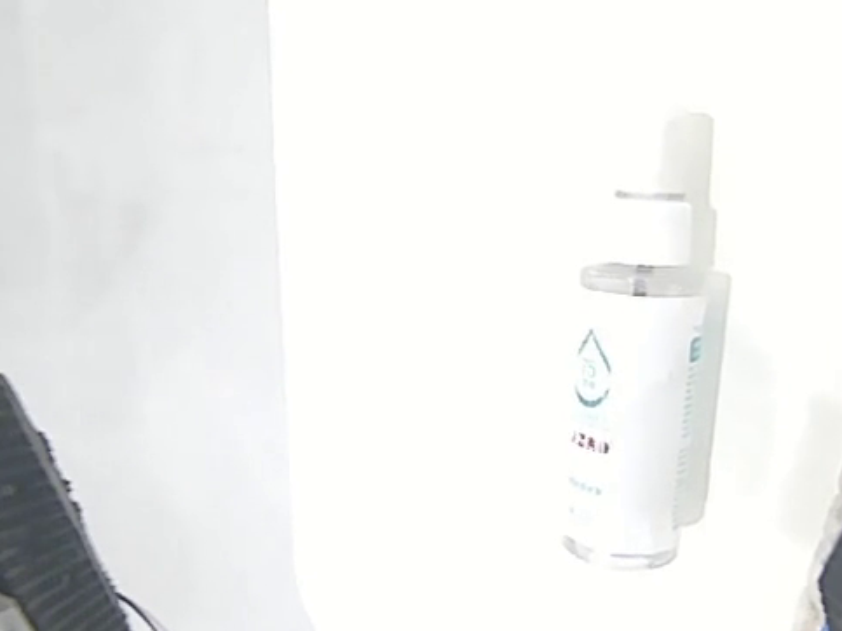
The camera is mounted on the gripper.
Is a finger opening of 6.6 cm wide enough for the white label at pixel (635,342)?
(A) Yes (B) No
(A) Yes
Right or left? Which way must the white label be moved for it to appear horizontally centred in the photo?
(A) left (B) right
(A) left
